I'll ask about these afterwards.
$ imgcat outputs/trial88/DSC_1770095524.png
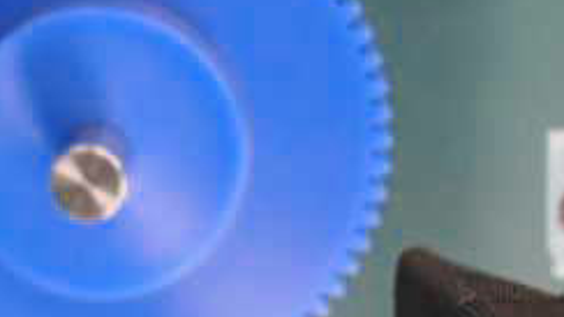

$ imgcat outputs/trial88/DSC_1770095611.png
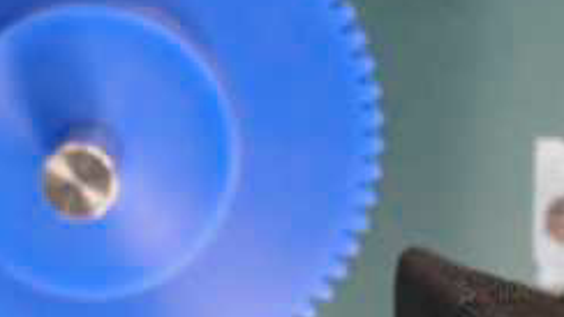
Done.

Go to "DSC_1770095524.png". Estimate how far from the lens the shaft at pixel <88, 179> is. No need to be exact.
9 inches
